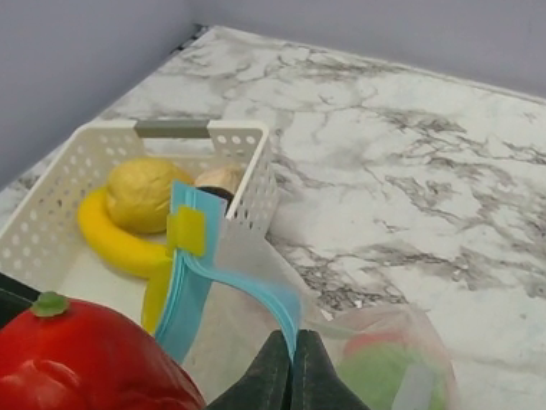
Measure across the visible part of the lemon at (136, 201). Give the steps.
Physical size ≈ 7.4 cm
Opposite edges: (121, 228), (161, 160)
Size in pixels = sqrt((161 - 121)^2 + (228 - 160)^2) = 79 px
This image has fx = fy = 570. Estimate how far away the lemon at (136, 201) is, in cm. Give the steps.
Depth = focal length * physical size / size in pixels = 570 * 7.4 / 79 = 53.4 cm
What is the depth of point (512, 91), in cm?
60.7
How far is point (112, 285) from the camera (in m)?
0.53
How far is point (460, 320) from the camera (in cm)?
44.4
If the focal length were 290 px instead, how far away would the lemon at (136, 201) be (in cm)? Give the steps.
Depth = focal length * physical size / size in pixels = 290 * 7.4 / 79 = 27.2 cm
